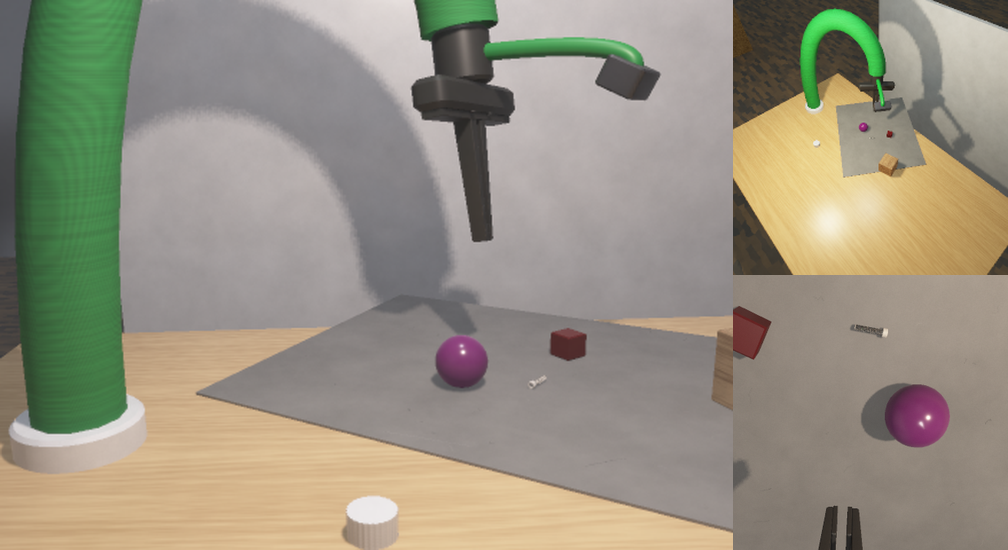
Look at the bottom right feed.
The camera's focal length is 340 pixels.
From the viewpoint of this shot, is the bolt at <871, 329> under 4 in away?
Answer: no
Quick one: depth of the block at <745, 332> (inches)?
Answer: 7.8 in
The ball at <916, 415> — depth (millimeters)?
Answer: 215 mm
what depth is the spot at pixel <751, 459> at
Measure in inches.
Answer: 10.2 in
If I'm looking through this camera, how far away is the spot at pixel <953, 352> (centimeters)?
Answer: 24.3 cm
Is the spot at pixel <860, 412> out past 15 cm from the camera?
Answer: yes
